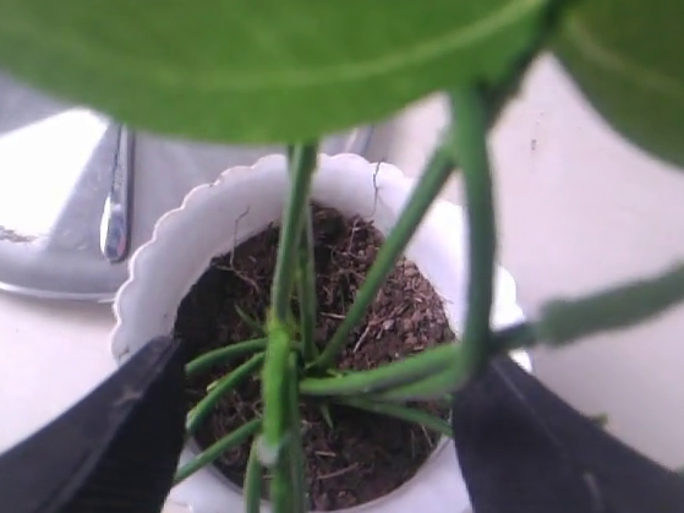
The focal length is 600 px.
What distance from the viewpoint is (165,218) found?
17.3 cm

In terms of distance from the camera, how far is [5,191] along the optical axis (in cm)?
26.2

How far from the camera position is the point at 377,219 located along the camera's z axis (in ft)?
0.65

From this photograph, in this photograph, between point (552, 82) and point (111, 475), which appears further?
point (552, 82)

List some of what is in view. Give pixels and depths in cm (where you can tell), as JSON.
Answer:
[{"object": "pot", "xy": [180, 246], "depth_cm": 17.7}, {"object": "big green leaf", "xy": [242, 26]}]

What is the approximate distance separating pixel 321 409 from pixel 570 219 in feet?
0.53

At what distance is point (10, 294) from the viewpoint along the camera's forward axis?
0.812ft

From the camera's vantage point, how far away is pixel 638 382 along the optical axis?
259 mm

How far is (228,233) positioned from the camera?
0.19m

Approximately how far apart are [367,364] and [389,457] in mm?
30

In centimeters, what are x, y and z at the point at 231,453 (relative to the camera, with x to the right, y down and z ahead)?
(-3.2, 5.7, 17.8)

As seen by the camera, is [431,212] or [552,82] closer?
[431,212]

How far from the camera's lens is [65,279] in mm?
246

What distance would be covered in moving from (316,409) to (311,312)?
0.100 ft

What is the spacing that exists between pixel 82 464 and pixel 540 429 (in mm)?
59

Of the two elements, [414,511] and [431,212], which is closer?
[414,511]

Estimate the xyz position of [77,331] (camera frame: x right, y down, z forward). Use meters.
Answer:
(-0.107, 0.030, 0.245)

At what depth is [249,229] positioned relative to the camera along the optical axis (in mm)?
191
